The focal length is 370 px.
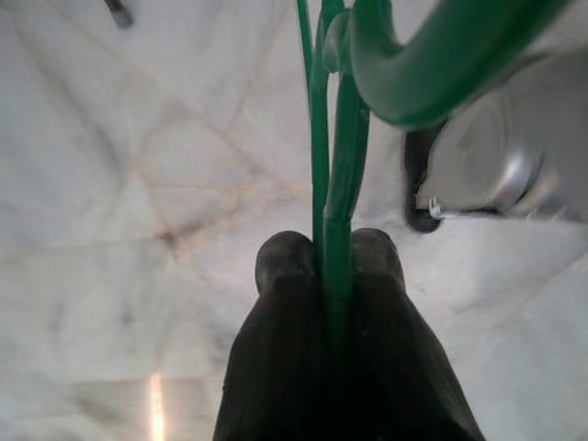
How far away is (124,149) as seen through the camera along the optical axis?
597 millimetres

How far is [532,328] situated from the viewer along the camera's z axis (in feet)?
1.897

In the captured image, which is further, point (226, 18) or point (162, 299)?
point (162, 299)

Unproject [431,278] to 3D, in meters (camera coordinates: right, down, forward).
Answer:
(0.217, 0.088, 0.582)

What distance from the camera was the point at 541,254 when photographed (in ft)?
1.768

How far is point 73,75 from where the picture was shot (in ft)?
1.856

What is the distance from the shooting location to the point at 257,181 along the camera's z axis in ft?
1.878

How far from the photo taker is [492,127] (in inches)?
9.20

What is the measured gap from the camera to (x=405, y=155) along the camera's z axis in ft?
1.702

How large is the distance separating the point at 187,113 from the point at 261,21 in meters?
0.170

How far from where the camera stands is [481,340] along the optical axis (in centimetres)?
60.2

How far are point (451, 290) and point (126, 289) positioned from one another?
0.584 metres

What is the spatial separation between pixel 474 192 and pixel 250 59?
0.377 m

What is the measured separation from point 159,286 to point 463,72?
0.698m

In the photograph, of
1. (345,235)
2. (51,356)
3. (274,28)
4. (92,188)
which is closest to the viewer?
(345,235)

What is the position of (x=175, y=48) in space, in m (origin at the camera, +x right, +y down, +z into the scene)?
(-0.172, -0.253, 0.528)

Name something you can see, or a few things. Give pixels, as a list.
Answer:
- green hanger (335, 184)

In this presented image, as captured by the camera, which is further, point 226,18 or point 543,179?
point 226,18
